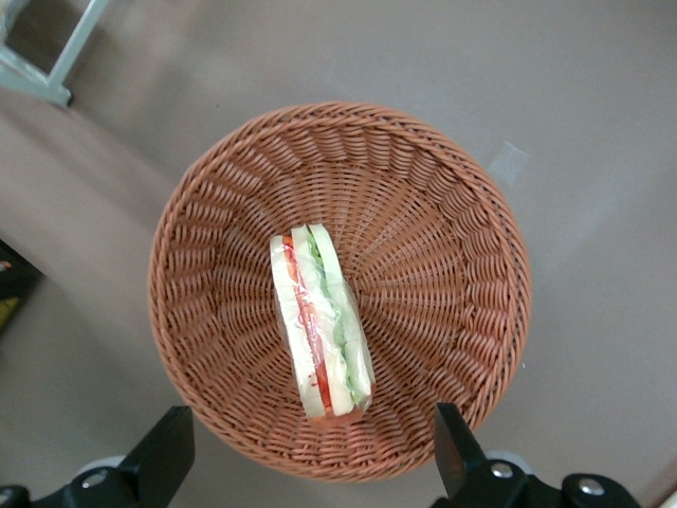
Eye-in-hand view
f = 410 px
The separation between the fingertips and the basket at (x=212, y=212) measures 22 centimeters.
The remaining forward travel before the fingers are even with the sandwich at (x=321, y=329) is 11 centimeters.
